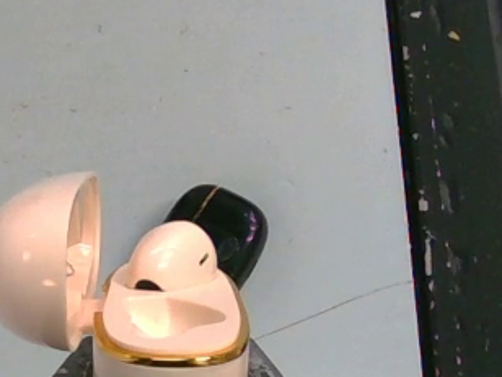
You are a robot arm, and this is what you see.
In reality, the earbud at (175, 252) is 1.5 centimeters wide.
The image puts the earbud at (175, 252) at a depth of 11.9 centimeters.
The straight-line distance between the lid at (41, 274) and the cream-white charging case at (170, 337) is 2.0 centimeters.
